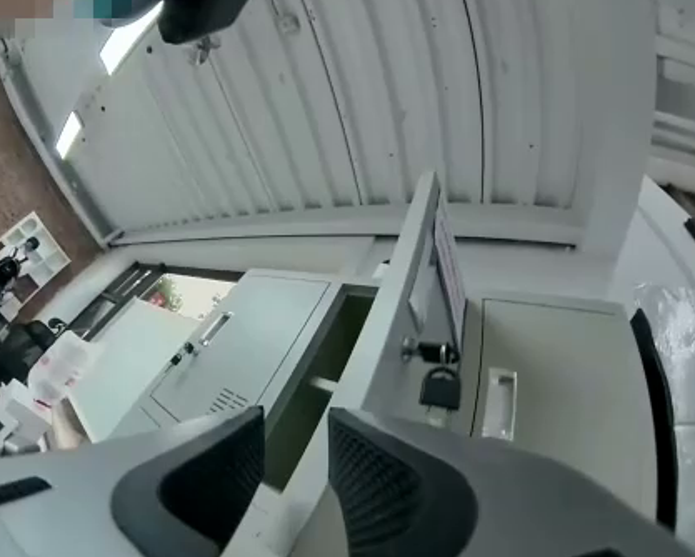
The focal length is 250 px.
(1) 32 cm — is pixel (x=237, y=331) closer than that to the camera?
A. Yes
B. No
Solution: B.
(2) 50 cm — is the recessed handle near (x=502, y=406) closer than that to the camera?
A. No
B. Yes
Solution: B.
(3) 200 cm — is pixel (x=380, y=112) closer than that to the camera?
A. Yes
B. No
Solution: A.
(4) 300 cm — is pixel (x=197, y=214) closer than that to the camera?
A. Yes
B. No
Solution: A.
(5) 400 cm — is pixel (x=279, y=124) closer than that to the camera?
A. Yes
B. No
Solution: A.
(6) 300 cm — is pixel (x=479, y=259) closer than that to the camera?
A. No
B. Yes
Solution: B.
